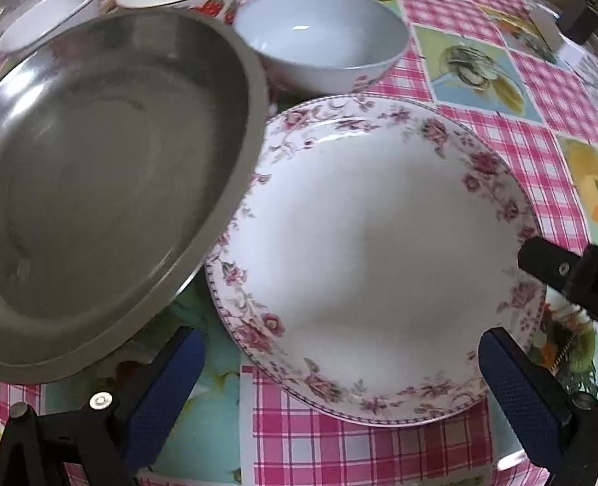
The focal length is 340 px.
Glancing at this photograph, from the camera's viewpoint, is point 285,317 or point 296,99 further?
point 296,99

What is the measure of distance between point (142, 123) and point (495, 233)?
0.715 feet

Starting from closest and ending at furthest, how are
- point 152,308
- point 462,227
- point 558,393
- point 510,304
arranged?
1. point 558,393
2. point 152,308
3. point 510,304
4. point 462,227

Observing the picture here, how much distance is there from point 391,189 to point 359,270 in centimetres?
5.4

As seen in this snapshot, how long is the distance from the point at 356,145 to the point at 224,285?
0.115m

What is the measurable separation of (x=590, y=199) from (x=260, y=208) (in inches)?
10.54

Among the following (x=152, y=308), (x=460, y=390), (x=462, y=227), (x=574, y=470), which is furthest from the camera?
(x=462, y=227)

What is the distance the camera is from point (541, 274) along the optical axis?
11.9 cm

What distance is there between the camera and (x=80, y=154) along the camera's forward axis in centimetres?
16.5

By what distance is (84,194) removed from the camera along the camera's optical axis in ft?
0.513

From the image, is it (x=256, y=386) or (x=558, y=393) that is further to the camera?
(x=256, y=386)

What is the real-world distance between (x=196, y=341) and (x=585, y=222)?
278 millimetres

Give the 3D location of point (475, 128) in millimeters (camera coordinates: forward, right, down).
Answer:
(220, 133, -88)

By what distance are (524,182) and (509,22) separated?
297 millimetres

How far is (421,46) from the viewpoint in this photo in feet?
0.843

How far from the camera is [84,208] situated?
153 mm

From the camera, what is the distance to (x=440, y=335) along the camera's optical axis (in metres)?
0.157

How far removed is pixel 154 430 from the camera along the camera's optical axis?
0.073m

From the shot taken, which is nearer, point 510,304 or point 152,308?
point 152,308

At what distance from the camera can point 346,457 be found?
0.438 feet

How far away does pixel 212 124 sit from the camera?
164mm

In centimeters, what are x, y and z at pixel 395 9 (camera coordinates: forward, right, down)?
(28.0, 9.4, -24.7)

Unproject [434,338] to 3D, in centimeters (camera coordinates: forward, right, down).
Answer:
(15.6, 6.8, 4.9)
